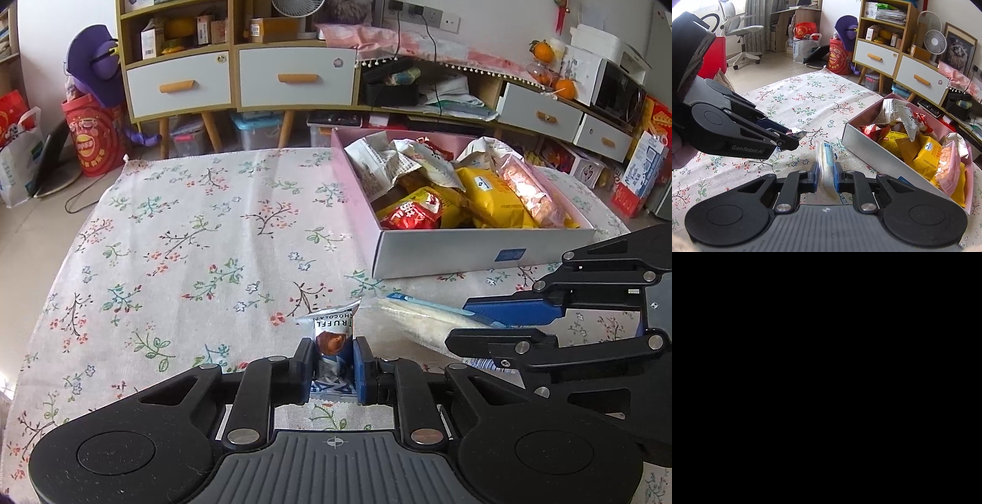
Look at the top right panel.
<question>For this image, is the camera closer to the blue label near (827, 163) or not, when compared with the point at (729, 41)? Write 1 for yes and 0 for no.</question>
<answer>1</answer>
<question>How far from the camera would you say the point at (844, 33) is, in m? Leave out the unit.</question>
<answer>1.015</answer>
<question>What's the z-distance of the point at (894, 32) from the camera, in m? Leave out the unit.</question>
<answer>0.852</answer>
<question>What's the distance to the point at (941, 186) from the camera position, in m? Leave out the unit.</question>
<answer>0.129</answer>
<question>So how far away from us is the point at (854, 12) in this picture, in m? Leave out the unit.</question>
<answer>1.032</answer>
